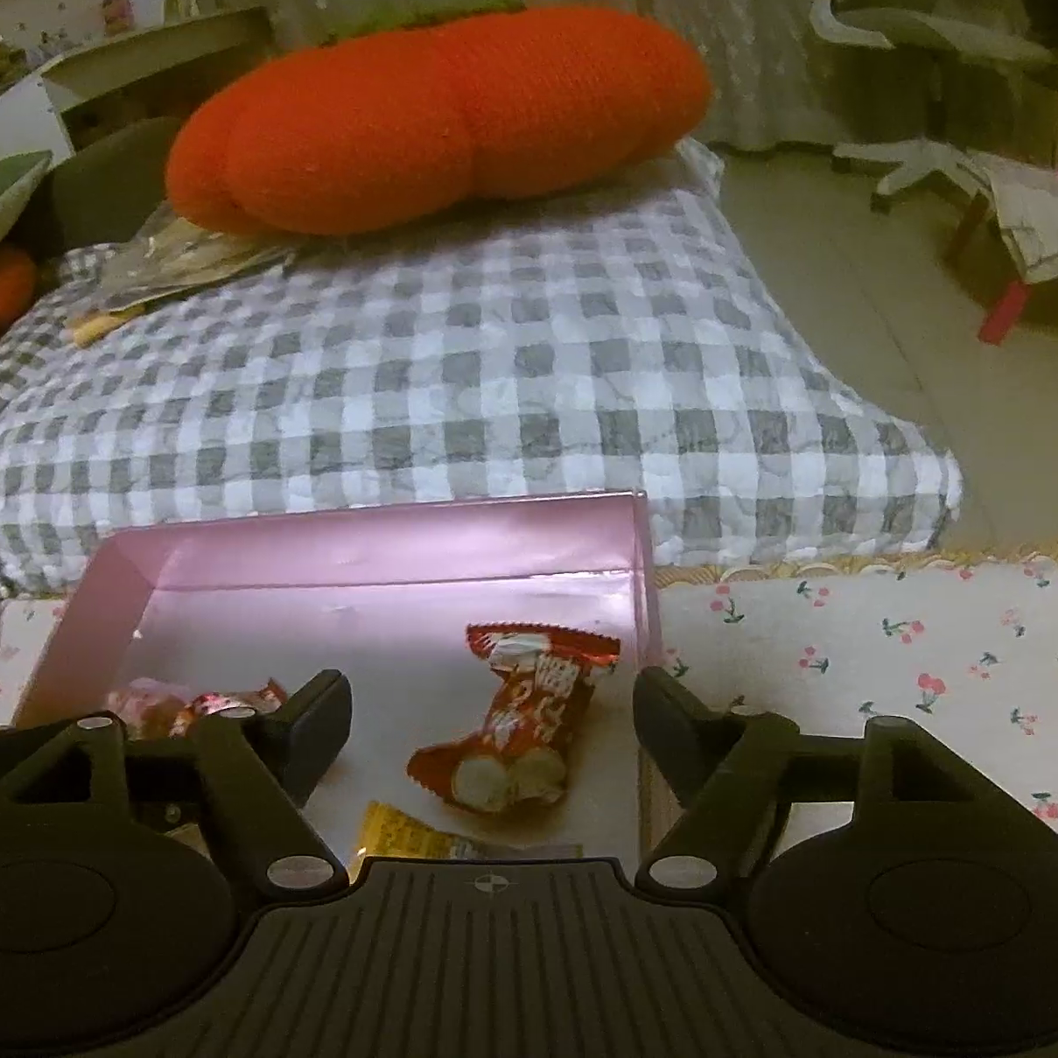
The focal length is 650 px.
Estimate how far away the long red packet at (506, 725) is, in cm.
21.2
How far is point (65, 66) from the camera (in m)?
0.828
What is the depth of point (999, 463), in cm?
66.4
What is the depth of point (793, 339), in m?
0.278
